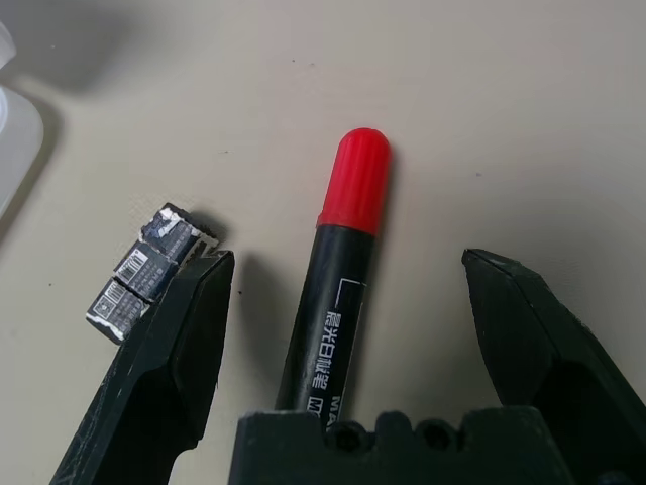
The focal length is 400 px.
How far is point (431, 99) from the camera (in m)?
0.124
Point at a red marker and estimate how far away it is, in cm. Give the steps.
Pixel: (317, 363)
Edges: (308, 268), (366, 281)
Apparent size = sqrt((366 - 308)^2 + (281 - 268)^2) = 59 px
Actual size ≈ 1.7 cm
Depth = focal length * actual size / apparent size = 400 * 1.7 / 59 = 11.5 cm
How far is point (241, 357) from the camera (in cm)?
12.0
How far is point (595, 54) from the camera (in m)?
0.118
